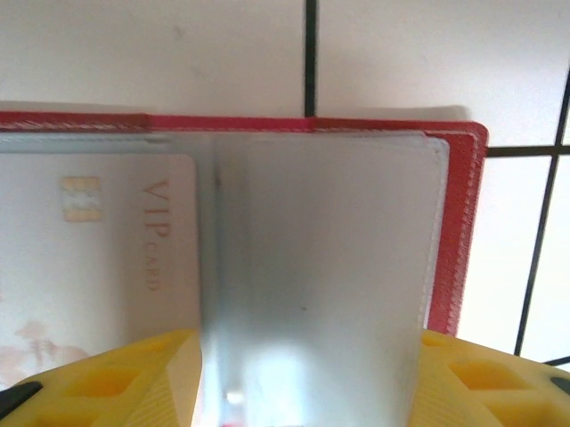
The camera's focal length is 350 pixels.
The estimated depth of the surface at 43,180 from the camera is 8.2 centimeters.
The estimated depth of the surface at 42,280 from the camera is 8.6 centimeters.
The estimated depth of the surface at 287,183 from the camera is 8.9 centimeters.
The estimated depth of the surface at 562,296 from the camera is 15.4 centimeters.
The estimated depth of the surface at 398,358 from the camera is 8.5 centimeters.
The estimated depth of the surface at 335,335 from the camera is 9.5 centimeters.
